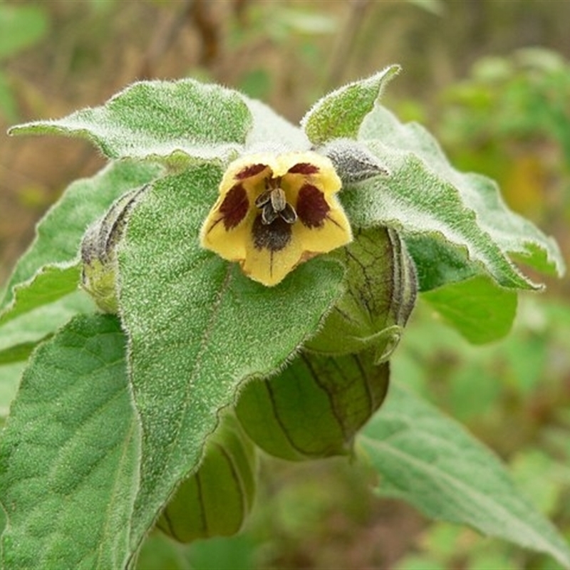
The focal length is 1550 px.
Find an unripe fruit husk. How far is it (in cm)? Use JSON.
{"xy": [313, 405], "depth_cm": 19.6}
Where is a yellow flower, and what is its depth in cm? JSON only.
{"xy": [276, 213], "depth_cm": 17.6}
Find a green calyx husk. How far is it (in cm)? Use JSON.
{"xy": [370, 297], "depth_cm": 17.8}
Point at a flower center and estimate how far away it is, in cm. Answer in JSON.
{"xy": [275, 203], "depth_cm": 17.5}
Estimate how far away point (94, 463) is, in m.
0.183
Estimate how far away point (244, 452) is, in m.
0.210
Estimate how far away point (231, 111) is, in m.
0.180
